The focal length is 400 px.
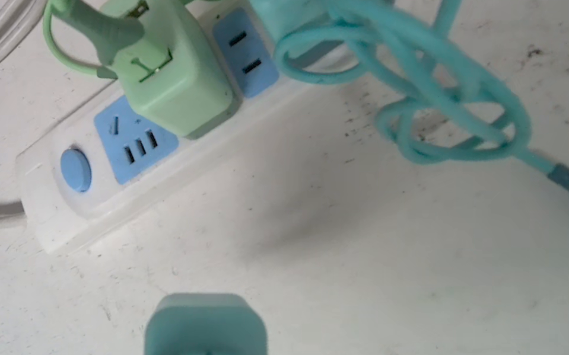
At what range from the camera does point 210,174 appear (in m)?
0.19

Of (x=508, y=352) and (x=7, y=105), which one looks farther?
(x=7, y=105)

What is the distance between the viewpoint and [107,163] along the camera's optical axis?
0.16m

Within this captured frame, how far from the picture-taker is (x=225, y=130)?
16.5 cm

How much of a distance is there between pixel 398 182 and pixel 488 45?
5.8 centimetres

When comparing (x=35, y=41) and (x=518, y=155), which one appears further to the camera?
(x=35, y=41)

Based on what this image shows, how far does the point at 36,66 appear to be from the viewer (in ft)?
0.69

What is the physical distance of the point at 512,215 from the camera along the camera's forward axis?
0.540 feet

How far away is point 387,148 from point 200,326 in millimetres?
116

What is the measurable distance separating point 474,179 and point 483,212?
1.2 cm

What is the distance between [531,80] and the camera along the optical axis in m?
0.17

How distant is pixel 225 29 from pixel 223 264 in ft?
0.32

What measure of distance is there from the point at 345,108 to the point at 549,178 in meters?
0.07

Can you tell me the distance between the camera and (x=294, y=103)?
0.583 feet

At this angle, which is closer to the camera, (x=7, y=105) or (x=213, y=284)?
(x=213, y=284)

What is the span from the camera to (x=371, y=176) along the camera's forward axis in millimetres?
174

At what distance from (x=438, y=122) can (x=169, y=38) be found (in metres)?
0.11

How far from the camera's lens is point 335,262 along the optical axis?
0.572 feet

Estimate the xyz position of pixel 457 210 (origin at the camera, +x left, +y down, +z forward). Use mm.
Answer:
(-62, 11, 168)

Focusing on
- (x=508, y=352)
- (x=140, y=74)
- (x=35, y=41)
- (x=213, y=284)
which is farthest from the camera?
(x=35, y=41)

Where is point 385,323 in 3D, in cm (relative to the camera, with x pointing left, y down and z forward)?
(-3.7, 5.3, 17.0)

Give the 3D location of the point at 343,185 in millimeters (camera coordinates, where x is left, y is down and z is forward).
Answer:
(-22, 3, 176)

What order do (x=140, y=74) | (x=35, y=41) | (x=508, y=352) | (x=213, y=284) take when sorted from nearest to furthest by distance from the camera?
(x=140, y=74) → (x=508, y=352) → (x=213, y=284) → (x=35, y=41)
